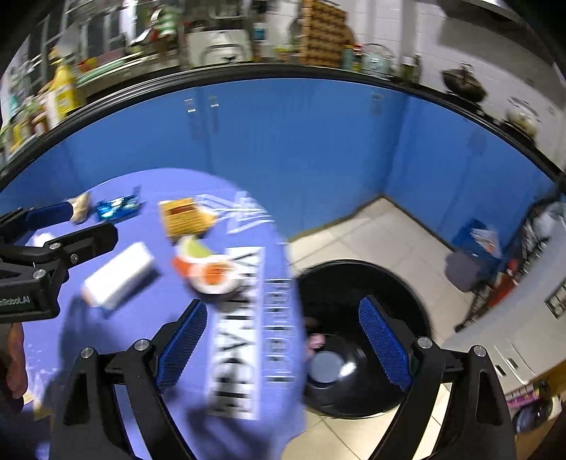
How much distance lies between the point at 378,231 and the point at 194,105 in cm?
107.0

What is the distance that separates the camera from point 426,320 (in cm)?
23.3

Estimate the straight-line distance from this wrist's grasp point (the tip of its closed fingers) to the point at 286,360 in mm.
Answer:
61

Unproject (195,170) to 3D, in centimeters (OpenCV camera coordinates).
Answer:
(-24.7, -20.0, 55.8)

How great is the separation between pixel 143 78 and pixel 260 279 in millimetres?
1034

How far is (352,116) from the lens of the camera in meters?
0.746

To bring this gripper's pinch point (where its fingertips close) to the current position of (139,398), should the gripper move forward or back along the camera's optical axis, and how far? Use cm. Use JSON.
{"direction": "back", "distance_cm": 8.8}

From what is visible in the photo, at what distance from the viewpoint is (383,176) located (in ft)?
3.932

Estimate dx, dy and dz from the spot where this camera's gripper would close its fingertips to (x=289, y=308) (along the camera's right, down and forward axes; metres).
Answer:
(0.004, 0.023, 0.056)

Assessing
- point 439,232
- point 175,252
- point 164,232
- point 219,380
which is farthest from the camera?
point 439,232

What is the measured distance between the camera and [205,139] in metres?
0.519

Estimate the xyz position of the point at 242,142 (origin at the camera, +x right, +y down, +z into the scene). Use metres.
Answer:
(-0.120, -0.290, 0.588)

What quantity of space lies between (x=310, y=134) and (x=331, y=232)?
55.8cm

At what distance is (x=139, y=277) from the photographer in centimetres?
17.9

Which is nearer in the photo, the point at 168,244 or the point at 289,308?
the point at 289,308

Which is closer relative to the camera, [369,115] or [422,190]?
[369,115]

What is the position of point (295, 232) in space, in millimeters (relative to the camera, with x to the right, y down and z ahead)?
(61, -38, 1027)

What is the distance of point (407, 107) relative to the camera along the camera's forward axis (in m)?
0.891

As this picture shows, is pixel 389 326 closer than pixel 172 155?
Yes

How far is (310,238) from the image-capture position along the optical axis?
1091 millimetres

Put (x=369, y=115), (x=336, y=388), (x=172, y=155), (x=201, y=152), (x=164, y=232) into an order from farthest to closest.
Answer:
1. (x=369, y=115)
2. (x=201, y=152)
3. (x=172, y=155)
4. (x=336, y=388)
5. (x=164, y=232)

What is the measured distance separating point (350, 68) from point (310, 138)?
90.9cm

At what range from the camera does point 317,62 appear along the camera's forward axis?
0.867 m

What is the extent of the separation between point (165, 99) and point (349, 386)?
754mm

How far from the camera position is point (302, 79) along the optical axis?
54.4 cm

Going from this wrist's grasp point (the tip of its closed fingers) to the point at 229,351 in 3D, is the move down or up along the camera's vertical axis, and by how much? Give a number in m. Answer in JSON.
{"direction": "down", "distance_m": 0.052}

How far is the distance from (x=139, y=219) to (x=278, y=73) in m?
0.545
